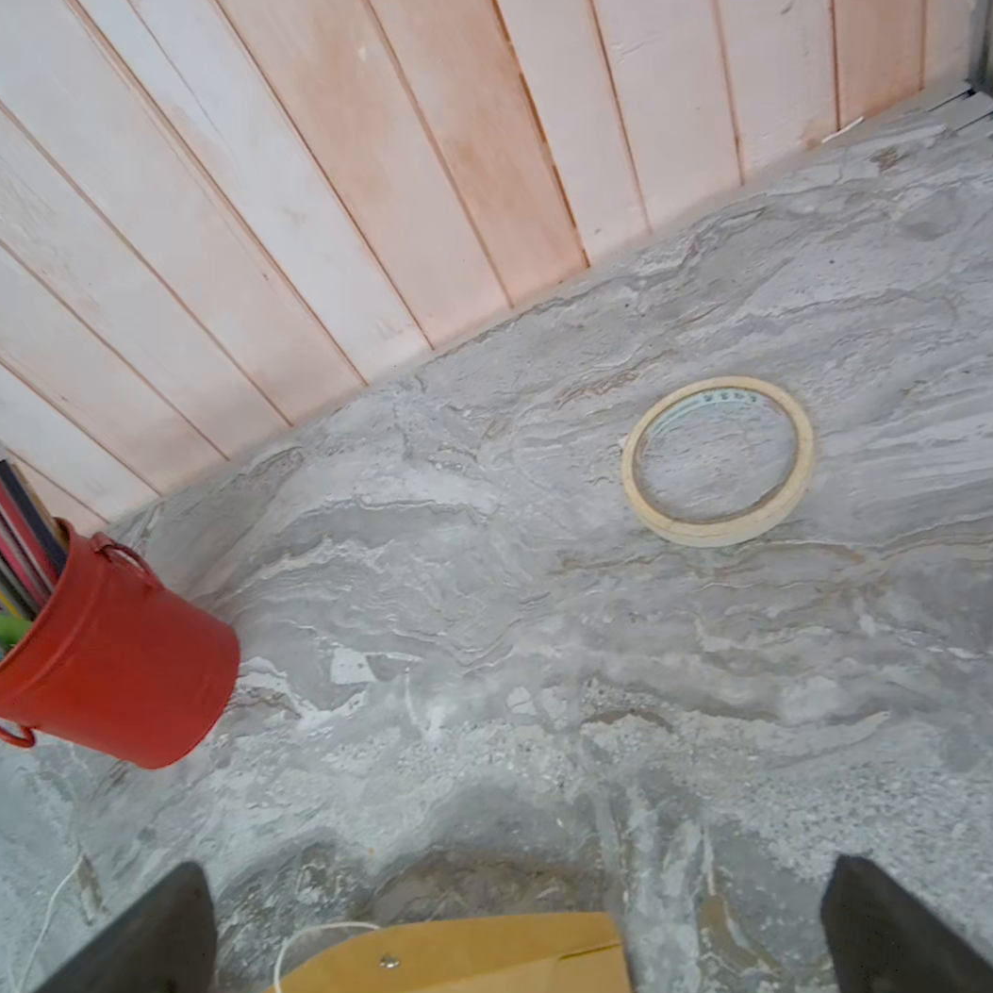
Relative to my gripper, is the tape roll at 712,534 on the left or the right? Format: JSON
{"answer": "right"}

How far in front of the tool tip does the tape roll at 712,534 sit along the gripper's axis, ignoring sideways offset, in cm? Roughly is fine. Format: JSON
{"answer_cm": 21}

